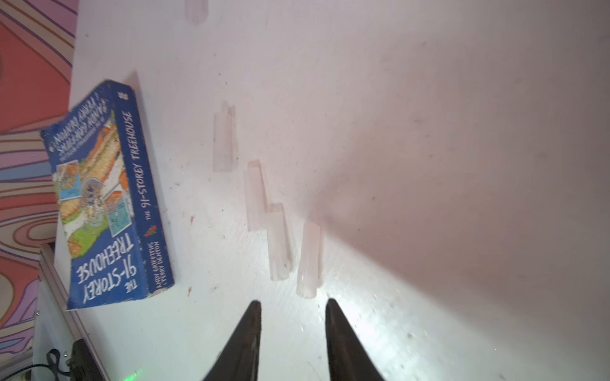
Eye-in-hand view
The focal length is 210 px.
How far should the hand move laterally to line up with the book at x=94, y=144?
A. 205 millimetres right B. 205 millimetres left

B

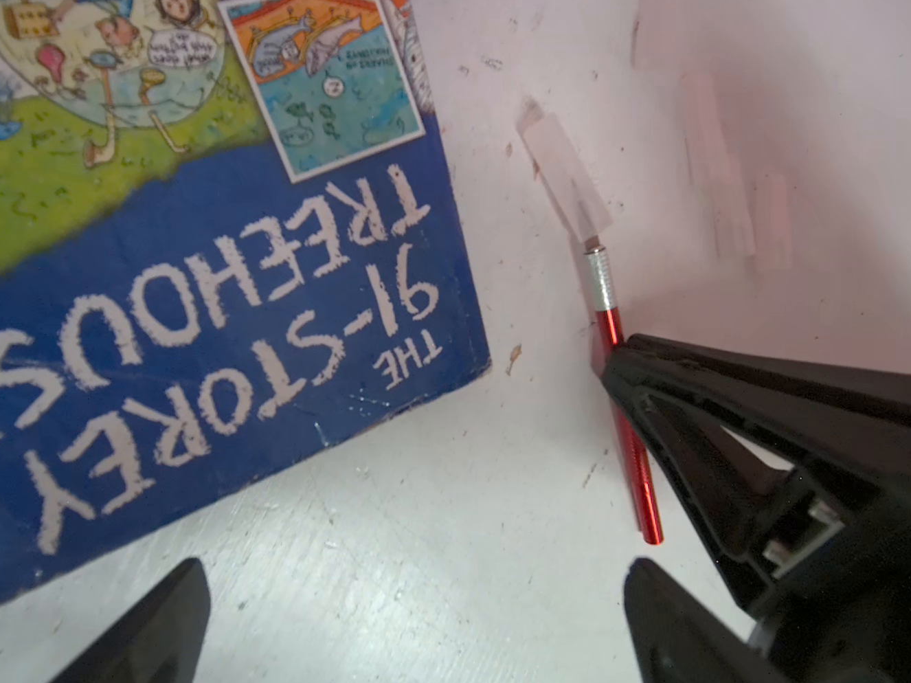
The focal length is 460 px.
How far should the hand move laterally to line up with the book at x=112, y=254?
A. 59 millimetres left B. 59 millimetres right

A

